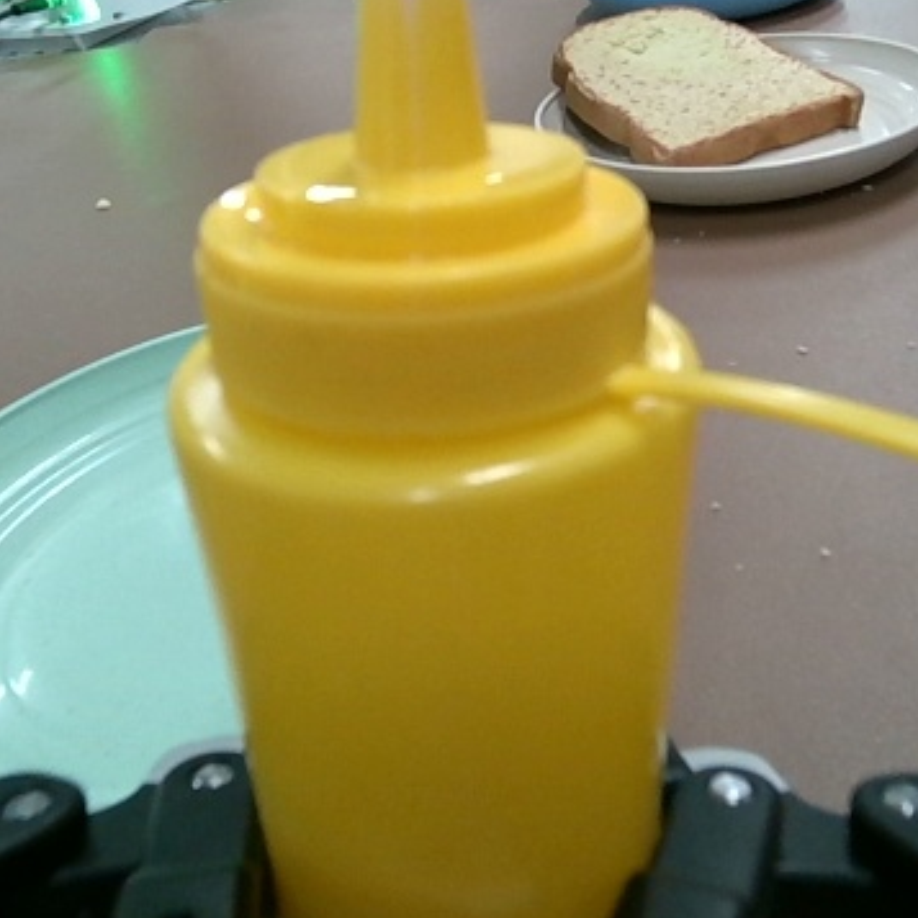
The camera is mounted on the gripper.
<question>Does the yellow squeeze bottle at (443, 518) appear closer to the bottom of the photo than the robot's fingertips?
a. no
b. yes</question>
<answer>a</answer>
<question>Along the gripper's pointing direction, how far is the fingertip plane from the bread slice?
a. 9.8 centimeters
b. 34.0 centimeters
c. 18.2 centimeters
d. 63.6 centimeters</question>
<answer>b</answer>
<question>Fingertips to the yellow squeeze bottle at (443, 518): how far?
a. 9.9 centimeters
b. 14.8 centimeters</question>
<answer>a</answer>
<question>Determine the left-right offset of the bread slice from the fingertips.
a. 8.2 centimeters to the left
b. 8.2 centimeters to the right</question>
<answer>b</answer>
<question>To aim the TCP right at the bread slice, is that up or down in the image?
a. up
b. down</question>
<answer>a</answer>
